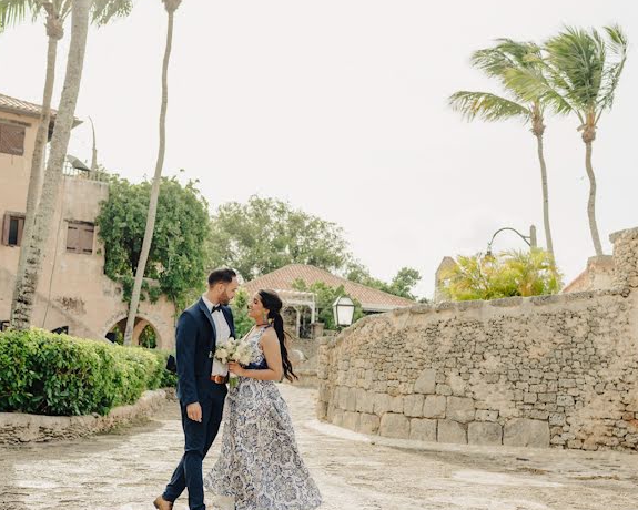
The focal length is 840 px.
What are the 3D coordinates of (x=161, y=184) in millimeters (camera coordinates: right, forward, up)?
(-5332, 28815, 2384)

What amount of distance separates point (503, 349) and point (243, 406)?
8.03m

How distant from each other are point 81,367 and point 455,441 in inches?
234

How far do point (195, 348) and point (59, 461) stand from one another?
3766 millimetres

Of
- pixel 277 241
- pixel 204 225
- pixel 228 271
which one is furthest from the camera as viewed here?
pixel 277 241

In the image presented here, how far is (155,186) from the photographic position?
23.8 metres

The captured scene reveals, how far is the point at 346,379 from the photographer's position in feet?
53.1

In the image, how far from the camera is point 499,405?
13084mm

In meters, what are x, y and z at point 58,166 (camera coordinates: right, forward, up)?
(-3.69, 12.12, 1.25)

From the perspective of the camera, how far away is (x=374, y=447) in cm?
1242

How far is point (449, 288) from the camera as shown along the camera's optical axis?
16.7 metres

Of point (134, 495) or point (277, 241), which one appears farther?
point (277, 241)

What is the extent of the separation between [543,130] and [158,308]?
45.4 ft

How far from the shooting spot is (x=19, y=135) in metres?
27.0

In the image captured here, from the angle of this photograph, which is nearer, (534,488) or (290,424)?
(290,424)

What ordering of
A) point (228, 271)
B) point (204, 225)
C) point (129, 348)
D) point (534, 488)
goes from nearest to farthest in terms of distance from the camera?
point (228, 271), point (534, 488), point (129, 348), point (204, 225)

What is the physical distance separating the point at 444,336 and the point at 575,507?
262 inches

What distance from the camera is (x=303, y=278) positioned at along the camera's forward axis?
1688 inches

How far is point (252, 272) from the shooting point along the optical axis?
187 ft

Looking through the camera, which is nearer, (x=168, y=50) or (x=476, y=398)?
(x=476, y=398)

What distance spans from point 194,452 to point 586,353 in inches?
348

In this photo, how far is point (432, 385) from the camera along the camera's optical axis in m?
13.8

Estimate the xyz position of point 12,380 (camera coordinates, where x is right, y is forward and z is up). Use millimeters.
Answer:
(-3711, 10344, -1530)
